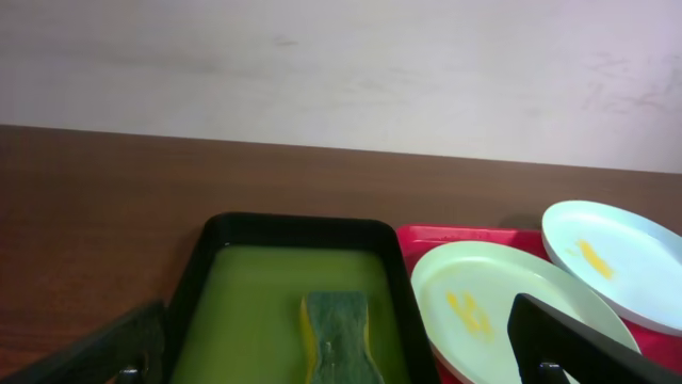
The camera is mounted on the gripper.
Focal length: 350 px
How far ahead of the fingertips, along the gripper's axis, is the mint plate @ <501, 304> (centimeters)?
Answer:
18.0 centimeters.
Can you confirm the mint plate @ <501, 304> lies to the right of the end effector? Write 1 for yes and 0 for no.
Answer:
1
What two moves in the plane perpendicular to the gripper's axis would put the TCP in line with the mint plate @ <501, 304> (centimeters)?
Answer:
15.5 centimeters to the right, 17.1 centimeters down.
